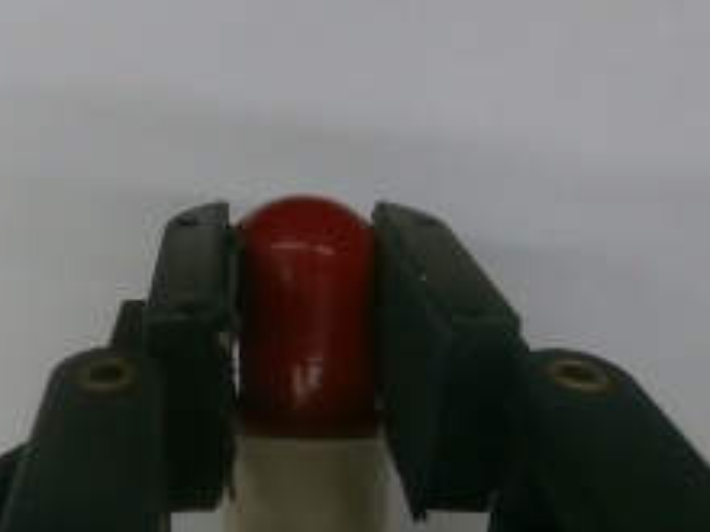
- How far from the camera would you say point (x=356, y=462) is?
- Approx. 9.4 cm
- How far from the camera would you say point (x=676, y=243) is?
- Approx. 18.2 cm
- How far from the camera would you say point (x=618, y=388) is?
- Approx. 7.5 cm
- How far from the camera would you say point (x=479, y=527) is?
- Approx. 15.1 cm
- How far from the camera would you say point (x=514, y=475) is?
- Approx. 7.8 cm
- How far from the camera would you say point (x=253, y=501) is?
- Approx. 9.2 cm
